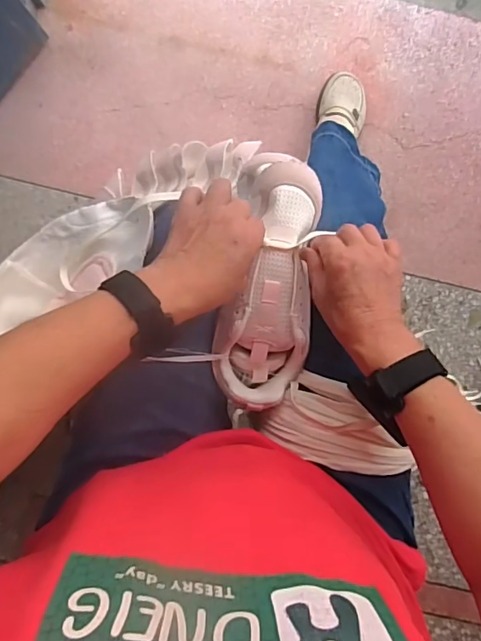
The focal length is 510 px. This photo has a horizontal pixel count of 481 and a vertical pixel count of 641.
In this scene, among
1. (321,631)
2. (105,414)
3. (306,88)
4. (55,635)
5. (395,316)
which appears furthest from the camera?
(306,88)

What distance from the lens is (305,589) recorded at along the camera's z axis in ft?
0.929

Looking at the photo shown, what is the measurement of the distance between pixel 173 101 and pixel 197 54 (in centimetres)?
10.4

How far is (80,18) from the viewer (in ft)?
3.056

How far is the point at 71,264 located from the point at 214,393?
0.200 m

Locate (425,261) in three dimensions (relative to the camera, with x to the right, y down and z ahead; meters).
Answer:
(0.347, -0.111, 0.925)

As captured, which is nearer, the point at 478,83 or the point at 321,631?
the point at 321,631

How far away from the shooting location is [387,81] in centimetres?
92.5

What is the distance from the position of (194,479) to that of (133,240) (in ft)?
0.813

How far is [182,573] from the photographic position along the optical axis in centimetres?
28.4

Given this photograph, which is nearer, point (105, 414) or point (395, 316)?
point (395, 316)

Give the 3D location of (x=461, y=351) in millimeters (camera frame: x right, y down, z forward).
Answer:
(415, 57, 932)

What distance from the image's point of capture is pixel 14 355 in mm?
326

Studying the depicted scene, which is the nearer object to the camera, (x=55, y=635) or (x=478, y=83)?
(x=55, y=635)

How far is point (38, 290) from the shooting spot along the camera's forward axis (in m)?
0.553

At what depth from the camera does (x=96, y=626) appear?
23.7 cm

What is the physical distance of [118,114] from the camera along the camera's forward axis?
0.924 meters

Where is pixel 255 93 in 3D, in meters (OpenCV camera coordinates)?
(0.029, -0.427, 0.921)

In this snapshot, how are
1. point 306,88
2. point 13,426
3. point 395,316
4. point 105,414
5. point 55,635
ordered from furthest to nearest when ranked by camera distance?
point 306,88 → point 105,414 → point 395,316 → point 13,426 → point 55,635

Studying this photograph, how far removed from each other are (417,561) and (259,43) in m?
0.881

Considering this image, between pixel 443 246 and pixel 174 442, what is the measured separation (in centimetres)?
67.9

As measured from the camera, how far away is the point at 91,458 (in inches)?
18.35

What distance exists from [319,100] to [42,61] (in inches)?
20.23
